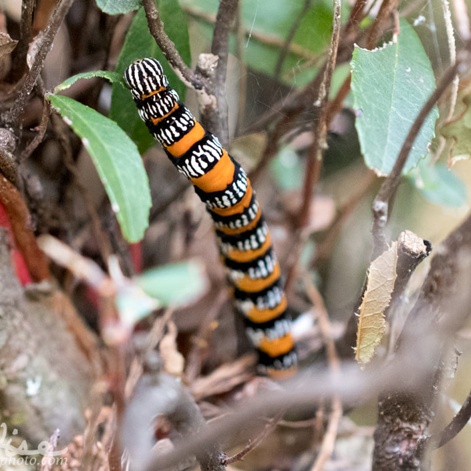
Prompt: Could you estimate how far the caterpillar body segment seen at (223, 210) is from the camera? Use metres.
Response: 0.093

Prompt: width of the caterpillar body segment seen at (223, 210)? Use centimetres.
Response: 0.8

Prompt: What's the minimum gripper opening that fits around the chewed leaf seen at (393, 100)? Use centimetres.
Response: 1.1

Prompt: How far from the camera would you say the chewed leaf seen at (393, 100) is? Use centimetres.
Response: 7.9

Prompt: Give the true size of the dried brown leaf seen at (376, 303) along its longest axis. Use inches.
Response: 0.7

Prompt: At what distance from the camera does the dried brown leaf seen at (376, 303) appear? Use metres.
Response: 0.084

